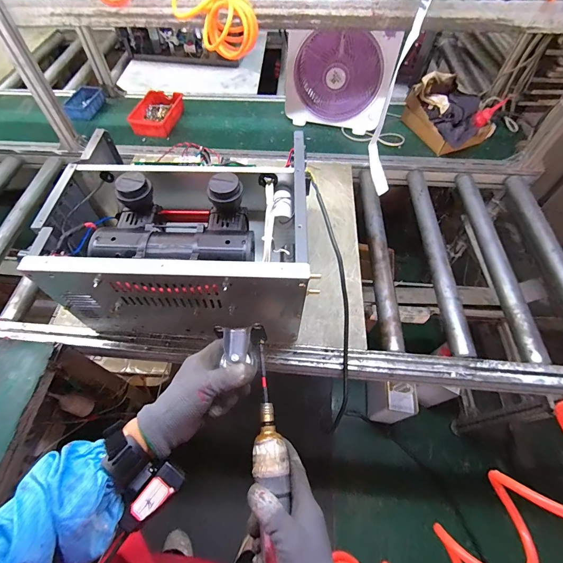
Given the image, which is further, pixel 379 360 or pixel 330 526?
pixel 330 526

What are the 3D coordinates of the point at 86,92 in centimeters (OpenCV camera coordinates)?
(-72.7, -70.7, 109.9)

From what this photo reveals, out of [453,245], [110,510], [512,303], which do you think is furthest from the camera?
[453,245]

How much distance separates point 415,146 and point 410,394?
0.84 meters

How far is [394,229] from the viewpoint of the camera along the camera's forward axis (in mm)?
1888

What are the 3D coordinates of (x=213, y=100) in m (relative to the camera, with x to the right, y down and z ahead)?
(-0.268, -0.704, 1.170)

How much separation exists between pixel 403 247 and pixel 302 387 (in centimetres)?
102.1

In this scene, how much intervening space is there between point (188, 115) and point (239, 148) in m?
0.26

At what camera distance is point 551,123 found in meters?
0.87

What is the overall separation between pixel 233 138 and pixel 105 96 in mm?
558

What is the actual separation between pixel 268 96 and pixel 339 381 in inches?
46.23

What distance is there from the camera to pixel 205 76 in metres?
1.25

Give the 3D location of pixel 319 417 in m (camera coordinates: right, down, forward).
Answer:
(0.147, 0.542, 1.312)

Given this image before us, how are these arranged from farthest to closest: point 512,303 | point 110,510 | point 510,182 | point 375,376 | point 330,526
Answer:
point 330,526, point 510,182, point 512,303, point 375,376, point 110,510

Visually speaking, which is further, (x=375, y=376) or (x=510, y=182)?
(x=510, y=182)

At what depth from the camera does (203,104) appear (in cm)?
114.9

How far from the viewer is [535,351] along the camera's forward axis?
724 millimetres

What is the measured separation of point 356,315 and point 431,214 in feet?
1.38

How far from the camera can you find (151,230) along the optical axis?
0.55m

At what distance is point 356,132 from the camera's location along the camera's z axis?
41.48 inches

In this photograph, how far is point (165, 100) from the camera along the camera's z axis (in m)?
1.10

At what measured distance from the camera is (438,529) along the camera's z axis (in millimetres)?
337

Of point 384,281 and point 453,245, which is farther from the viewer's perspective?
point 453,245
